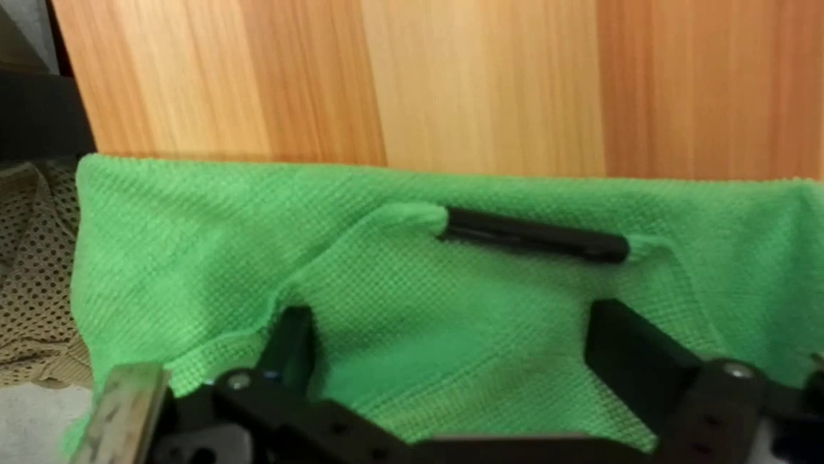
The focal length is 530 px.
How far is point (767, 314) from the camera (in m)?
0.160
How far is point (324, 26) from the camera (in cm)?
14.9
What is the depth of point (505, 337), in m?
0.158
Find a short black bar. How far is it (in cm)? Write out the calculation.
Pixel: (533, 235)
Opposite edges: (447, 222), (629, 251)
Size in pixels = √((629 − 447)² + (251 − 222)²) = 184 px
True size ≈ 5.2 cm
Distance = focal length × true size / size in pixels = 530 × 5.2 / 184 = 15.0 cm
